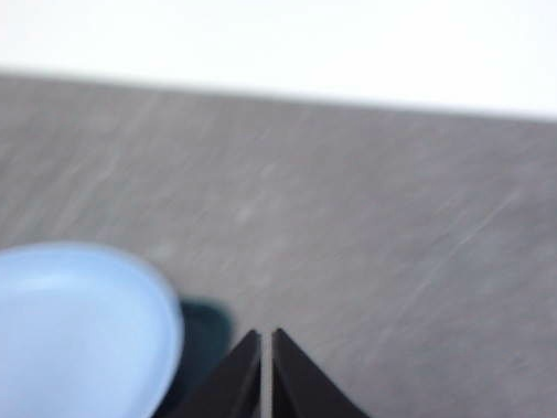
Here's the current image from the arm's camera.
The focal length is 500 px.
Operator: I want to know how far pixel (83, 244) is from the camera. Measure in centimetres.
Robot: 42.4 cm.
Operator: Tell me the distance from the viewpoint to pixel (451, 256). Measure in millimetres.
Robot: 451 mm.
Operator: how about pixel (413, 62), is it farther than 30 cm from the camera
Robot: Yes.
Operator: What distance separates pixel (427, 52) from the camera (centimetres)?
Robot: 66.0 cm.
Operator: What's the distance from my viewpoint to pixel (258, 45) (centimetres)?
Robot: 66.4 cm.
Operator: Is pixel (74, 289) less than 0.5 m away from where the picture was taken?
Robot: Yes.
